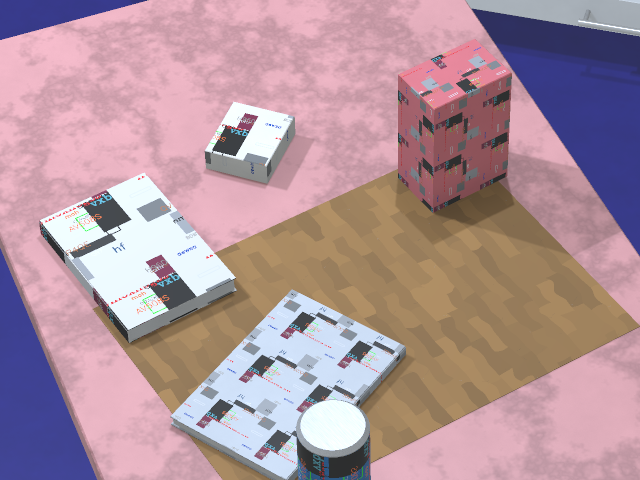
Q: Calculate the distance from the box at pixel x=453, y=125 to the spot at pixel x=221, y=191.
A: 0.27 metres
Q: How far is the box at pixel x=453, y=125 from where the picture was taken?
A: 2.40 metres
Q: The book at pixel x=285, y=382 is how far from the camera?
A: 2.30 metres
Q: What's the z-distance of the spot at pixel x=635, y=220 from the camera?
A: 3.75 metres
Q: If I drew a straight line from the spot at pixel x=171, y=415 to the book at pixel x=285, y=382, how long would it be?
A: 0.12 metres
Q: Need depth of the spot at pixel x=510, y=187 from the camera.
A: 2.49 metres
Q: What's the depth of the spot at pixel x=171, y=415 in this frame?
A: 2.27 metres
